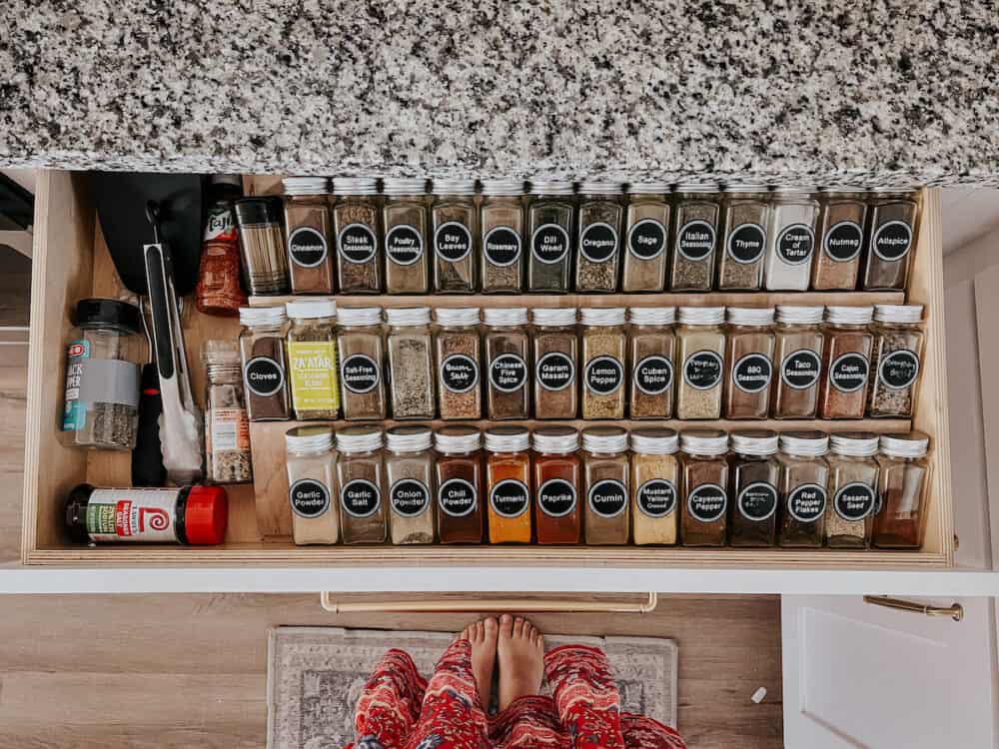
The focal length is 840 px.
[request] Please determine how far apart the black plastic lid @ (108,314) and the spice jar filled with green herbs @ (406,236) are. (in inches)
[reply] 10.7 in.
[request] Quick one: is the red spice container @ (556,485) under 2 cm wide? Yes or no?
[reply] No.
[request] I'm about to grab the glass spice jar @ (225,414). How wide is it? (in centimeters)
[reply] 3.7 cm.
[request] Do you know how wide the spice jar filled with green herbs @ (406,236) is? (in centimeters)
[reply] 3.5 cm.
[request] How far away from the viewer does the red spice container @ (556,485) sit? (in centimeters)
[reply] 70.6 cm.
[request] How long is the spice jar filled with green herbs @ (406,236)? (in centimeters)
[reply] 9.8 cm.
